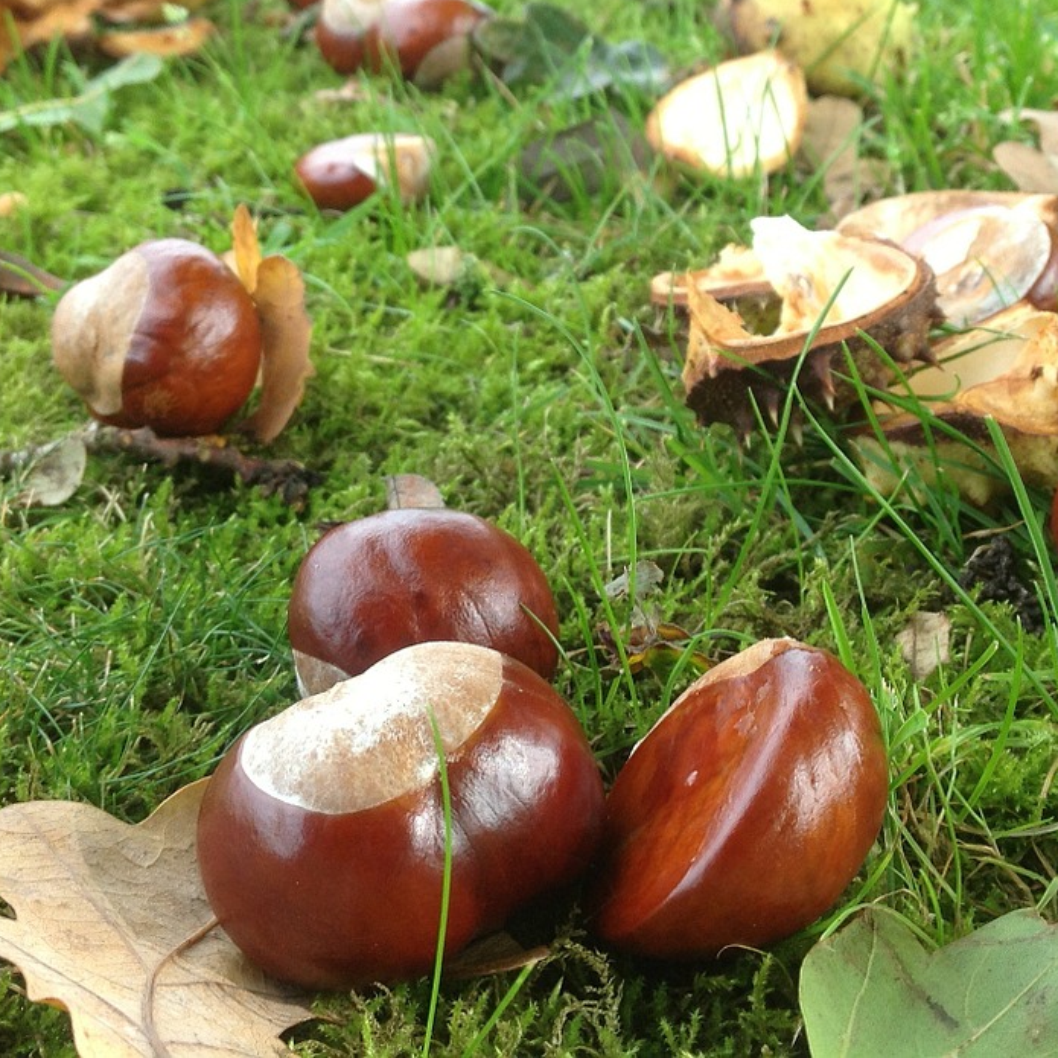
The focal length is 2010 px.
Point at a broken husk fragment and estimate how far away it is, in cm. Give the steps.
Location: (806, 325)
Endpoints: (685, 376), (929, 271)
Span in the image = sqrt((929 - 685)**2 + (376 - 271)**2) = 266 px
True span ~ 3.4 cm
Depth = focal length * true span / span in the image = 2010 * 3.4 / 266 = 25.7 cm
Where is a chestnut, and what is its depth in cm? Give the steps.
Location: (398, 815)
Endpoints: (213, 905), (580, 729)
Span in the image = sqrt((580 - 213)**2 + (905 - 729)**2) = 407 px
True span ~ 3.8 cm
Depth = focal length * true span / span in the image = 2010 * 3.8 / 407 = 18.8 cm
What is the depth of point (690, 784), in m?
0.19
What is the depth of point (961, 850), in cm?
21.0
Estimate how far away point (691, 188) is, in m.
0.34
